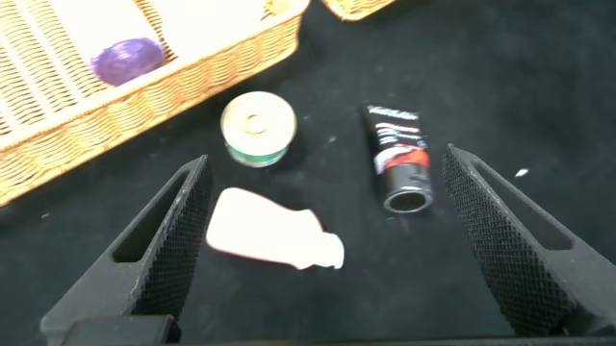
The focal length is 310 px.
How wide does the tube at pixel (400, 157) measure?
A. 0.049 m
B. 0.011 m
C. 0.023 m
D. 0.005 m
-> A. 0.049 m
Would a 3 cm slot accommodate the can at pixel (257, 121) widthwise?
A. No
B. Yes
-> A. No
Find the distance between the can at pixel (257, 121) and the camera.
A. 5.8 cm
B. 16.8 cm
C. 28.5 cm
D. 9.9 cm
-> C. 28.5 cm
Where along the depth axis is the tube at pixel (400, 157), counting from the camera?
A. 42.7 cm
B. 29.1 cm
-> B. 29.1 cm
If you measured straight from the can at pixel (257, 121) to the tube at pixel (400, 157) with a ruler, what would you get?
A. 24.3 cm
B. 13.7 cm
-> B. 13.7 cm
